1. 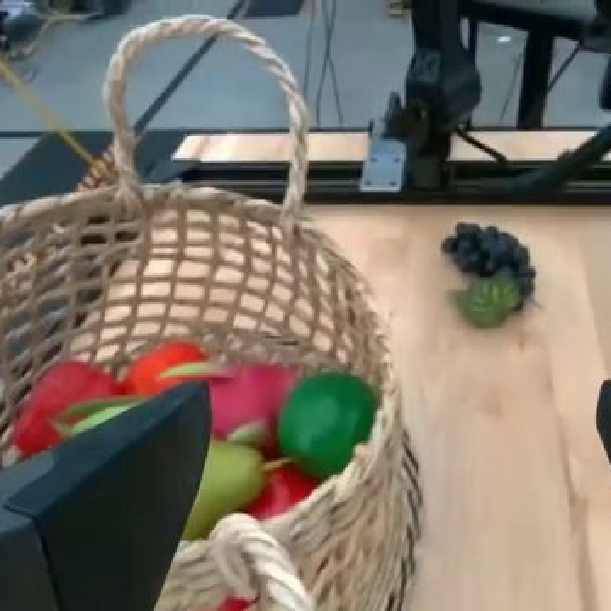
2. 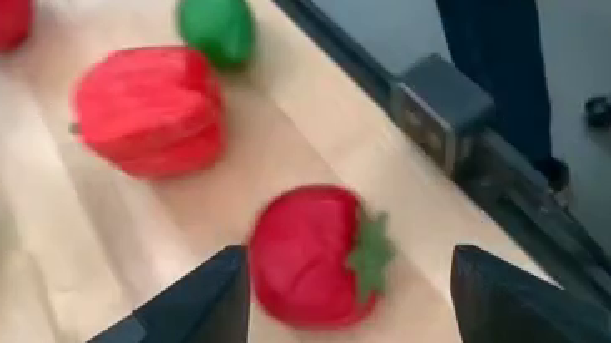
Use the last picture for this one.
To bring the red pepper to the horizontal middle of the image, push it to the right.
